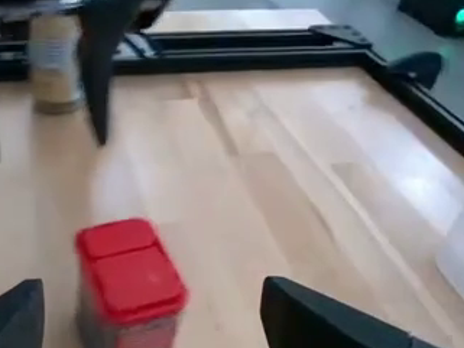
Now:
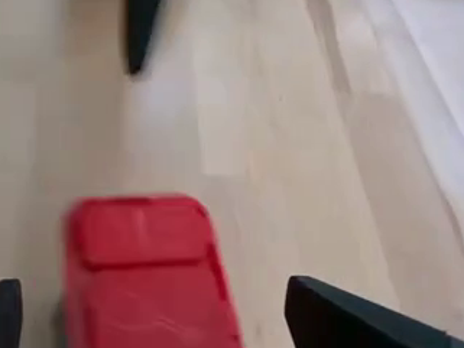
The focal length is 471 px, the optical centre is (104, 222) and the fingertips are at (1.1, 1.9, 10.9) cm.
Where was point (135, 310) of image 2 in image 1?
[122, 274]
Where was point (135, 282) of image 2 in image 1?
[119, 261]
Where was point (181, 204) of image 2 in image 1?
[137, 222]
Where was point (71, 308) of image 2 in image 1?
[86, 283]
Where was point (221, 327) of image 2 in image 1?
[169, 274]
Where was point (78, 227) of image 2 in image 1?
[82, 241]
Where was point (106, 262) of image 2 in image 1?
[101, 254]
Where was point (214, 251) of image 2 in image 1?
[159, 243]
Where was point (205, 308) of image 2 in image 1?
[159, 266]
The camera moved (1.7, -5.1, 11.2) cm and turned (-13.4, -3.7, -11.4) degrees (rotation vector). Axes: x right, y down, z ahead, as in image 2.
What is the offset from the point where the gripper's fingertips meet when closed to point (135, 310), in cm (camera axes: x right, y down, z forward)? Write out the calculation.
Same point in image 1: (122, 274)
Lens distortion: small
Corrected for the turn = (122, 274) rotated by (13.4, 3.7, 11.4) degrees = (153, 170)
Parallax in y = 170 − 310 = -140 px
Pixels from centre = 170 − 222 = -52 px
Depth = (focal length × move down − pixels from centre × move ahead) ÷ parallax = (471 × (-5.1) − (-52) × 11.2) ÷ (-140) = (-2402.1 − (-582.4)) ÷ (-140) = -1819.7 ÷ (-140) = 13.0 cm
Right of the camera = (x − centre x) × depth ÷ focal length = (135 − 104) × 13.0 ÷ 471 = 0.9 cm
Down from the camera = (y − centre y) × depth ÷ focal length = (310 − 222) × 13.0 ÷ 471 = 2.4 cm
Offset = (right, down, depth) − fingertips = (0.9, 2.4, 13.0) − (1.1, 1.9, 10.9) = (-0.2, 0.5, 2.1) cm
Between the fingers? no
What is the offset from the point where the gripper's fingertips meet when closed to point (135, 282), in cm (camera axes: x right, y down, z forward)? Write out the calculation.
Same point in image 1: (119, 261)
Lens distortion: small
Corrected for the turn = (119, 261) rotated by (13.4, 3.7, 11.4) degrees = (153, 156)
Parallax in y = 156 − 282 = -126 px
Pixels from centre = 156 − 222 = -66 px
Depth = (focal length × move down − pixels from centre × move ahead) ÷ parallax = (471 × (-5.1) − (-66) × 11.2) ÷ (-126) = (-2402.1 − (-739.2)) ÷ (-126) = -1662.9 ÷ (-126) = 13.2 cm
Right of the camera = (x − centre x) × depth ÷ focal length = (135 − 104) × 13.2 ÷ 471 = 0.9 cm
Down from the camera = (y − centre y) × depth ÷ focal length = (282 − 222) × 13.2 ÷ 471 = 1.7 cm
Offset = (right, down, depth) − fingertips = (0.9, 1.7, 13.2) − (1.1, 1.9, 10.9) = (-0.2, -0.2, 2.3) cm
Between the fingers? no
